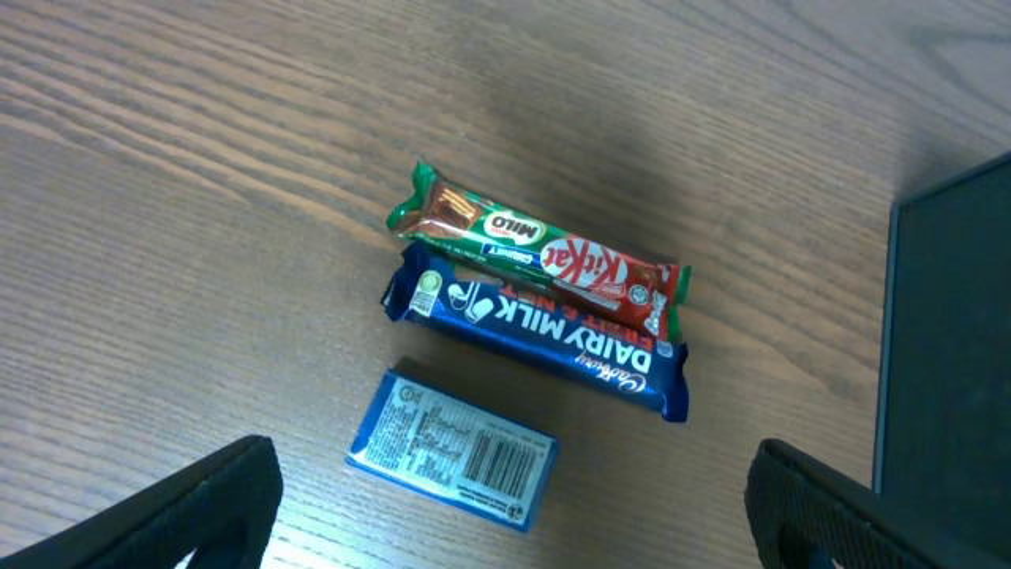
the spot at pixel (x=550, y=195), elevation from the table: 0 inches
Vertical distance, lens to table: 9 inches
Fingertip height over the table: 5 inches
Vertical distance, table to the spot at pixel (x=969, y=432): 2 inches
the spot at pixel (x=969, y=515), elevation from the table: 2 inches
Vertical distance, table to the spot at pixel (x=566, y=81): 0 inches
